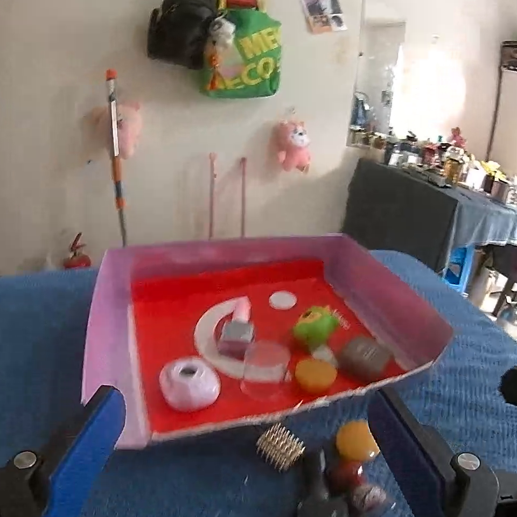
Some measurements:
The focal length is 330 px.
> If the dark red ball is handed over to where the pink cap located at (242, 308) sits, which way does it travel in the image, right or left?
Left
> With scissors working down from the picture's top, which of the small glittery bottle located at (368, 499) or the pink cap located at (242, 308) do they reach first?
The pink cap
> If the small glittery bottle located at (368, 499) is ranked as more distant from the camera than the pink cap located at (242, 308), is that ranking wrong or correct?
Wrong
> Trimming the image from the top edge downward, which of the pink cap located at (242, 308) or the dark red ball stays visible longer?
The dark red ball
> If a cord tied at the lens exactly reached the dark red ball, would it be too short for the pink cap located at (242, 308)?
Yes
